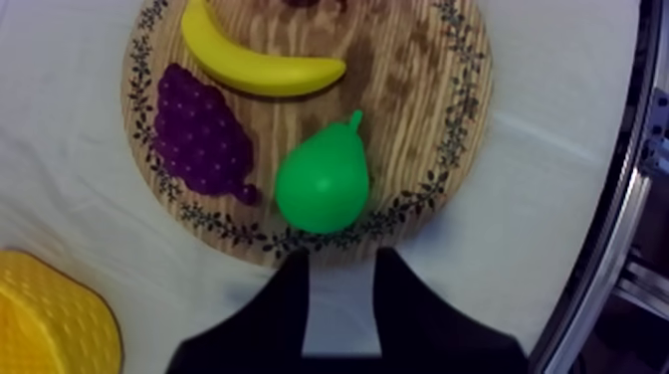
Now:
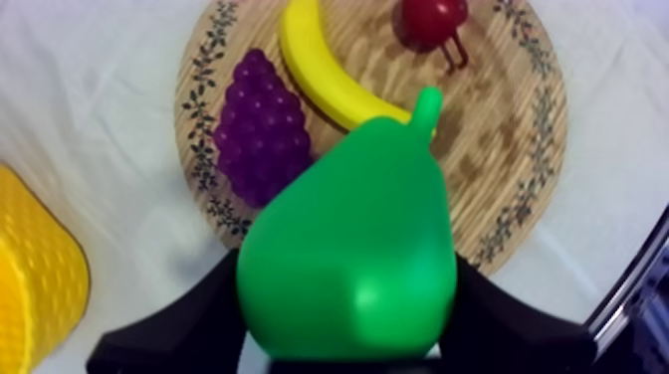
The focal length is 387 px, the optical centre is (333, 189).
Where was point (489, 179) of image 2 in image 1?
[421, 87]
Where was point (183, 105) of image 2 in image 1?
[134, 136]
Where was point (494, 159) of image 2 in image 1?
[418, 67]
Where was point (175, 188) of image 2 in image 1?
[153, 210]
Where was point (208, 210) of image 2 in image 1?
[182, 217]
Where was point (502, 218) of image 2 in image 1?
[450, 119]
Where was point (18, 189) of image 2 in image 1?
[34, 264]
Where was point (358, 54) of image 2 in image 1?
[258, 30]
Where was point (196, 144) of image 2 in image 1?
[154, 164]
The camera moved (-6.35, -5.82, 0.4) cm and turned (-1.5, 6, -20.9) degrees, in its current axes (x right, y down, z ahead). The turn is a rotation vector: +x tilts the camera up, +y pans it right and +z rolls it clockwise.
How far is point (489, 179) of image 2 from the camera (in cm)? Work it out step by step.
In image 1: (421, 87)
Lens distortion: too large to triangulate
Depth by eye ≈ 30.6 cm
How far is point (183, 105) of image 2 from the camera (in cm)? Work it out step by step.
In image 1: (134, 136)
Lens distortion: too large to triangulate
Depth by eye ≈ 30.2 cm
